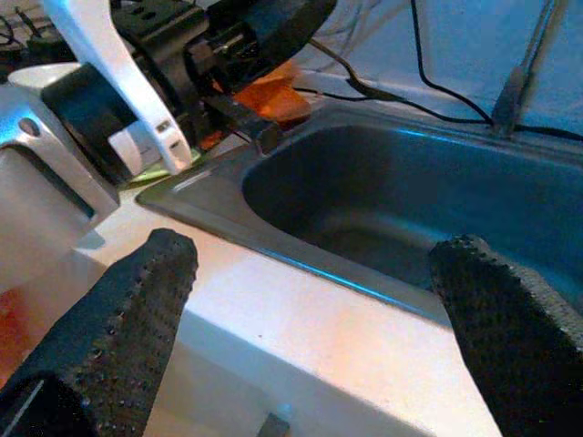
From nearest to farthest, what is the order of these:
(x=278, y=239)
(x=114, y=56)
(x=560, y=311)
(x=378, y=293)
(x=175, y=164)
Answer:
(x=560, y=311), (x=114, y=56), (x=175, y=164), (x=378, y=293), (x=278, y=239)

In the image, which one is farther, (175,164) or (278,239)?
(278,239)

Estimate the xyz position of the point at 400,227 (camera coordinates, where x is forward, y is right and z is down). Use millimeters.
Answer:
(581, 178, 21)

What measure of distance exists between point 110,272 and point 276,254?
184 mm

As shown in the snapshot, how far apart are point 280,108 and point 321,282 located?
37.1 centimetres

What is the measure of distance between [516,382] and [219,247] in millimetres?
216

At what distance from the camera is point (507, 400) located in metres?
0.071

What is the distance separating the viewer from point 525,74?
18.26 inches

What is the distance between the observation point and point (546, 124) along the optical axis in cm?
52.0

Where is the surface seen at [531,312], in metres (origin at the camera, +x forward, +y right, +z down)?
(0.066, 0.044, 0.018)

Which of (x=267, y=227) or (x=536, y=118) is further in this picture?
(x=536, y=118)

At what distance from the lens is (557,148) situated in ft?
1.578

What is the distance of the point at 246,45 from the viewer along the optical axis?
0.155 m

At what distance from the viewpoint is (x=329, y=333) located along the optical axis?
0.203m

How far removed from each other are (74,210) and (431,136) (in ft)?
1.604

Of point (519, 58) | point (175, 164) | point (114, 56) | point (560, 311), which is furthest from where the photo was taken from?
point (519, 58)

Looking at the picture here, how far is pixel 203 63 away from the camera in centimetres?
14.6

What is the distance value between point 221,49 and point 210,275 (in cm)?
14.1

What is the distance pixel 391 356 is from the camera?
0.191 m

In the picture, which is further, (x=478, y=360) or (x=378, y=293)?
(x=378, y=293)

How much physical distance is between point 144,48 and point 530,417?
0.155m

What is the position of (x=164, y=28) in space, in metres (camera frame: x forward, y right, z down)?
(0.138, -0.047, -0.070)

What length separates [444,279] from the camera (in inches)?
3.70
